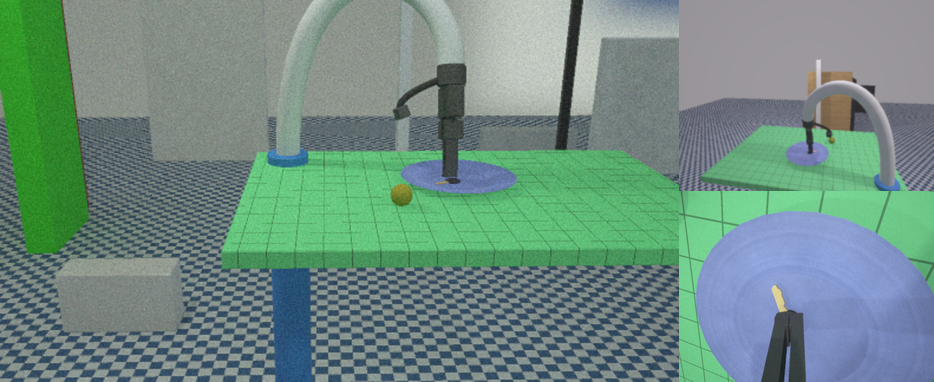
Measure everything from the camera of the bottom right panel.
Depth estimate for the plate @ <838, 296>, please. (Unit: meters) 0.129
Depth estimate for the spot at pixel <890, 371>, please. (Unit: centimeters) 13.7
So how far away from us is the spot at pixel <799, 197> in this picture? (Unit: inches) 4.3
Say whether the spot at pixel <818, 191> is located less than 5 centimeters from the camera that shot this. No.
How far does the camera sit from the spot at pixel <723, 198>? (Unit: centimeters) 12.3
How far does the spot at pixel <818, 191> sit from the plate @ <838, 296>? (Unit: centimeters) 8.3
